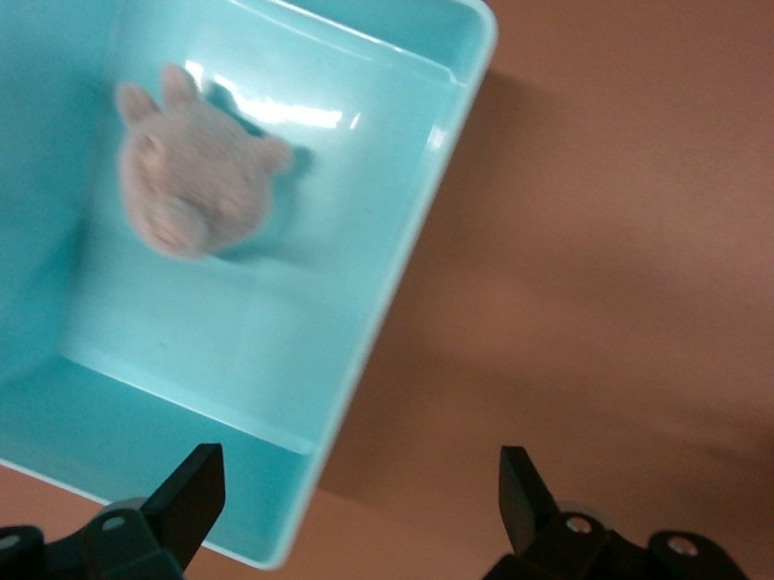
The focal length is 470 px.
(1) Do the fingers need to come up or go down in the wrist cam's view to aim at the grey plush toy?
Solution: up
(2) how far in front of the tool tip is the grey plush toy, along the approach
Answer in m. No need to be exact.
Solution: 0.09 meters
(3) What side-to-side motion aligns the claw with the grey plush toy (m)? No need to be exact.
Solution: left by 0.09 meters
